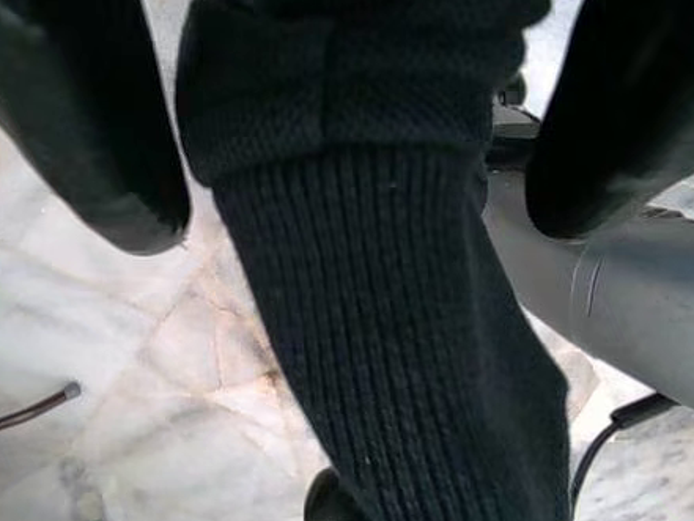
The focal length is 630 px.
From where the camera is, is point x=646, y=321 the more distant one compared to point x=260, y=502? Answer: No.
From where the camera is, is point x=331, y=140 the more distant one compared to point x=222, y=306? Answer: No.
From where the camera is, is point x=230, y=356 the more distant one compared to point x=438, y=468? Answer: Yes.
Along the viewing direction, how far away is point x=178, y=345? A rough figure will do. Tell me briefly. Answer: Point x=178, y=345 sits 1022mm from the camera.
